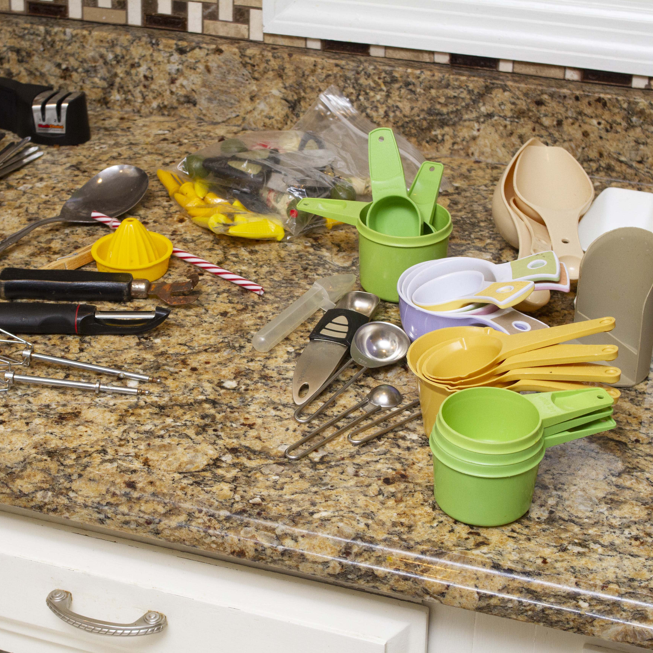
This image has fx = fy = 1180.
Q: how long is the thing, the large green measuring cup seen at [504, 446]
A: 0.137 m
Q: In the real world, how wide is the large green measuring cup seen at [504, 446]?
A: 0.092 m
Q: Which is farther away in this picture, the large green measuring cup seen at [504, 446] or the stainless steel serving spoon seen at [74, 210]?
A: the stainless steel serving spoon
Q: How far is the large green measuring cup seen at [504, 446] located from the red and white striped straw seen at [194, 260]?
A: 0.410 m
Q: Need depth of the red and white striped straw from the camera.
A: 1.118 m
